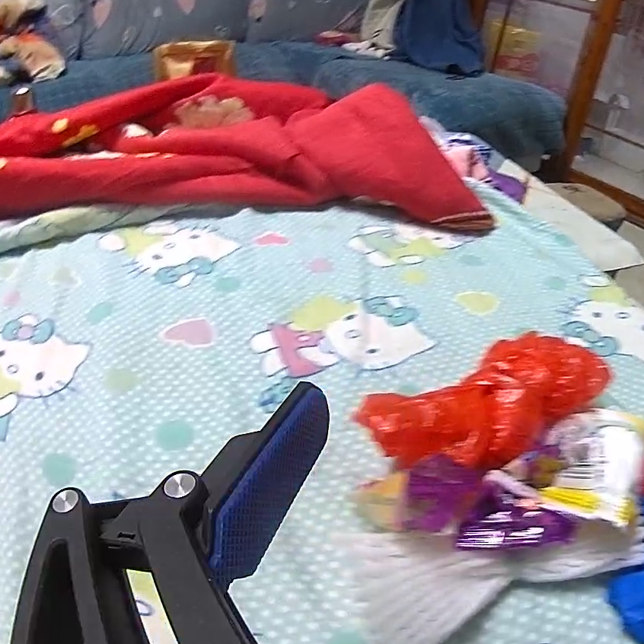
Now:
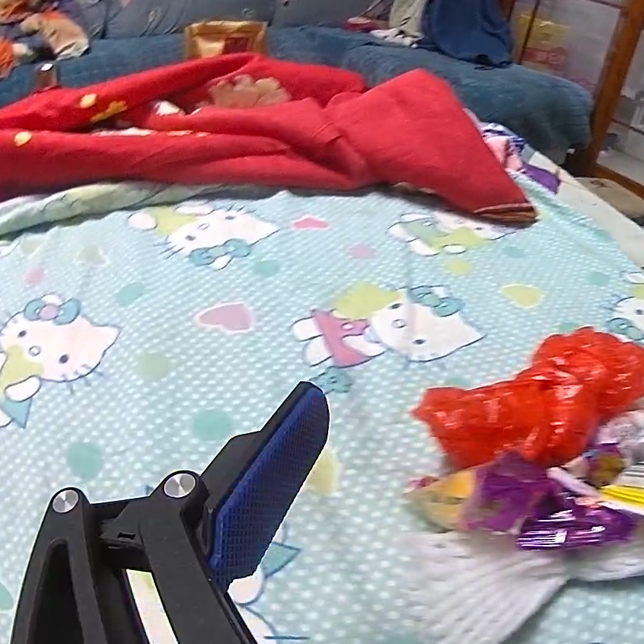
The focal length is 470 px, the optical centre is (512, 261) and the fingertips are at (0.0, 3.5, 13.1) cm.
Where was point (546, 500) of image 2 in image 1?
[484, 501]
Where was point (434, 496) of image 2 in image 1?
[374, 498]
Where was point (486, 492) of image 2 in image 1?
[412, 492]
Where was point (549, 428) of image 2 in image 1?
[490, 431]
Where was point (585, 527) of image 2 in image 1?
[522, 528]
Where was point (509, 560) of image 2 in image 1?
[446, 560]
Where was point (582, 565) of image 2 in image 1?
[523, 566]
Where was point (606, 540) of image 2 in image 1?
[545, 541]
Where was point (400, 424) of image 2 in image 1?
[350, 431]
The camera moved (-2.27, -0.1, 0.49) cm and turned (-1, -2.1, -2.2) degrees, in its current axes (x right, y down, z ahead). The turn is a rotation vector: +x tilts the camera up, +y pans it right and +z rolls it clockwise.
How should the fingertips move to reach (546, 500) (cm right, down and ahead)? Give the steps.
Same point in image 1: (484, 501)
Lens distortion: too large to triangulate
Depth by eye ≈ 17.4 cm
Right of the camera ≈ 1.4 cm
Down from the camera ≈ 9.8 cm
From the fingertips = (right, down, depth) - fingertips = (1.4, 9.8, 17.4) - (0.0, 3.5, 13.1) = (1.4, 6.3, 4.3) cm
Would closing now pinch that exact spot? no
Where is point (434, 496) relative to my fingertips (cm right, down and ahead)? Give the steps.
Same point in image 1: (374, 498)
Lens distortion: too large to triangulate
Depth by eye ≈ 16.4 cm
Right of the camera ≈ -3.0 cm
Down from the camera ≈ 9.1 cm
From the fingertips = (right, down, depth) - fingertips = (-3.0, 9.1, 16.4) - (0.0, 3.5, 13.1) = (-3.0, 5.6, 3.3) cm
Would closing now pinch that exact spot? no
